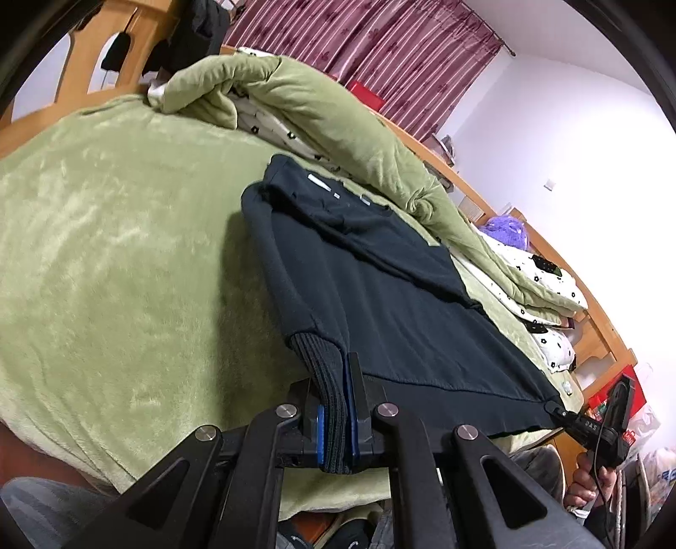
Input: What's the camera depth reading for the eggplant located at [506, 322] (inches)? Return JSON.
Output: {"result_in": null}
Input: Looking at this photo, what's the depth of the rumpled green quilt located at [296, 93] (inches)? Return JSON.
Output: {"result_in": 21.4}
Input: Measure the straight-line distance from point [137, 370] to point [354, 89]. Answer in inches. Return JSON.
Output: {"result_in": 95.4}
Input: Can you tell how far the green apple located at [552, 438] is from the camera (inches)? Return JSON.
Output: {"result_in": null}
Input: Compare the depth of point [526, 196] and point [204, 327]; which is closer to the camera? Return JSON.
Output: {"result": "point [204, 327]"}
